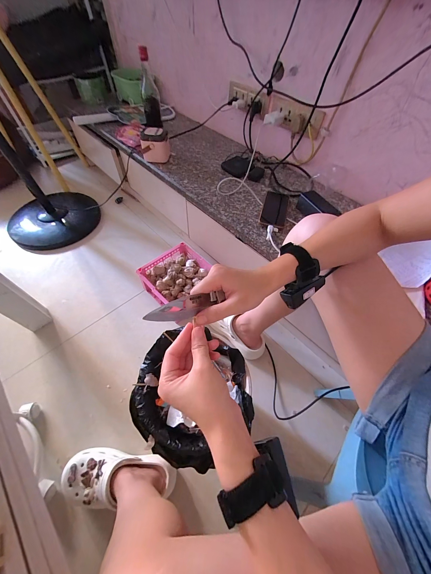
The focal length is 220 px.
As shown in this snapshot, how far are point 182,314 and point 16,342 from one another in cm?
81.0

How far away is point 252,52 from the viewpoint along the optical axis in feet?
2.472

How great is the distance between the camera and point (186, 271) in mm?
804

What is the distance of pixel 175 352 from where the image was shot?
25.4 centimetres

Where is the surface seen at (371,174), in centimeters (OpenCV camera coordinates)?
(47.8, -34.4, 66.5)

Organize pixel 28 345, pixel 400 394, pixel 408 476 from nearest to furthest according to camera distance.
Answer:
pixel 408 476 → pixel 400 394 → pixel 28 345

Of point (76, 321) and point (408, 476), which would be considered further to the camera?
point (76, 321)

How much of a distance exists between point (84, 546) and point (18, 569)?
1.633 feet

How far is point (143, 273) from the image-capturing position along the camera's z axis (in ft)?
2.627

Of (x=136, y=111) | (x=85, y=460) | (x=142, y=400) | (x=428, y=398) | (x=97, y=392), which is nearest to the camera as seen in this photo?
(x=428, y=398)

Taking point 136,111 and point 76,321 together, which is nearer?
point 76,321

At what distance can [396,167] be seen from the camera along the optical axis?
0.620 m

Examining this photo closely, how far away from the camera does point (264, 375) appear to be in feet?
2.358

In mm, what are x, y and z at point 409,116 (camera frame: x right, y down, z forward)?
(496, -437, 556)

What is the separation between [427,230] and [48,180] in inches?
71.08

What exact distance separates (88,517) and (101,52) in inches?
85.56

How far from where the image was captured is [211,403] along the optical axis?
8.13 inches

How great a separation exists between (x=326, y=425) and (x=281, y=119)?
1.014 metres

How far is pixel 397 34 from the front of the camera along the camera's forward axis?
505mm

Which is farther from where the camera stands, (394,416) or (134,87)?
(134,87)

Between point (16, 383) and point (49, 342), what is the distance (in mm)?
138

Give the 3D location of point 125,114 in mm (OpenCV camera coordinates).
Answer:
(-432, -835, 1049)

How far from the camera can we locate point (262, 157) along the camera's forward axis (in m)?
0.860
